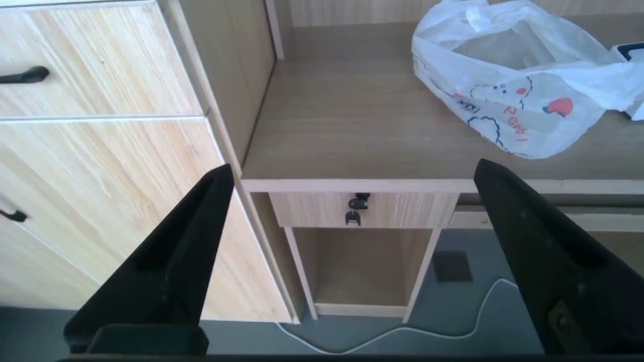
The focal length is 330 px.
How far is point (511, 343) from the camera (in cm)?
93.6
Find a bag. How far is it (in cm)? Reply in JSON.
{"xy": [528, 79], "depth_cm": 38.4}
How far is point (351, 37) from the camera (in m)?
0.667
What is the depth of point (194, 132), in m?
0.398
